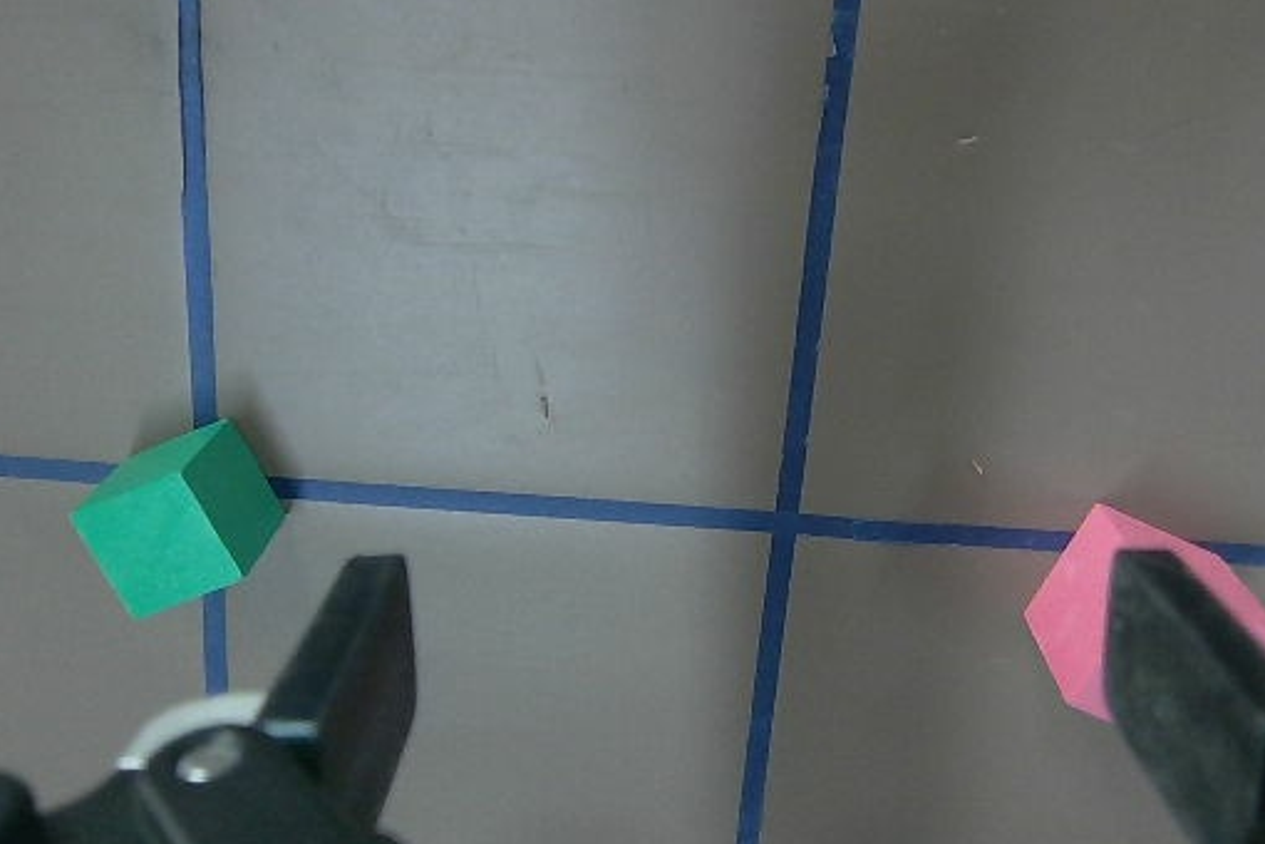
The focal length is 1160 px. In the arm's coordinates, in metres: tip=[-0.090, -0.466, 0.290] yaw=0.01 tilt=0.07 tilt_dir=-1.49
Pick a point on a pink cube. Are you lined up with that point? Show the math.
Pink cube: at (1065, 616)
Spot straight below the gripper: (718, 184)
Gap right in the picture ≈ 0.134 m
Gap up in the picture ≈ -0.170 m
Picture right, in the arm's axes = (cos(yaw), sin(yaw)) = (cos(0.01), sin(0.01)) = (1.000, 0.010)
Picture up, in the arm's axes = (-sin(yaw), cos(yaw)) = (-0.010, 1.000)
Move = gap right × picture right + gap up × picture up = 0.134 × (1.000, 0.010) + (-0.170) × (-0.010, 1.000) = (0.136, -0.169) m
New position = tip + move = (-0.090, -0.466) + (0.136, -0.169) = (0.046, -0.635) m
Length of the move = √(0.136² + (-0.169)²) = 0.217 m
Lined up (within 0.02 m)? 0.217 ≥ 0.02, so no
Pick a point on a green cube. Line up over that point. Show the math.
Green cube: at (177, 525)
Spot straight below the gripper: (718, 184)
Gap right in the picture ≈ -0.202 m
Gap up in the picture ≈ -0.114 m
Picture right, in the arm's axes = (cos(yaw), sin(yaw)) = (cos(0.01), sin(0.01)) = (1.000, 0.010)
Picture up, in the arm's axes = (-sin(yaw), cos(yaw)) = (-0.010, 1.000)
Move = gap right × picture right + gap up × picture up = -0.202 × (1.000, 0.010) + (-0.114) × (-0.010, 1.000) = (-0.201, -0.116) m
New position = tip + move = (-0.090, -0.466) + (-0.201, -0.116) = (-0.291, -0.582) m
Length of the move = √((-0.201)² + (-0.116)²) = 0.232 m
Lined up to begin with (within 0.02 m)? 0.232 ≥ 0.02, so no
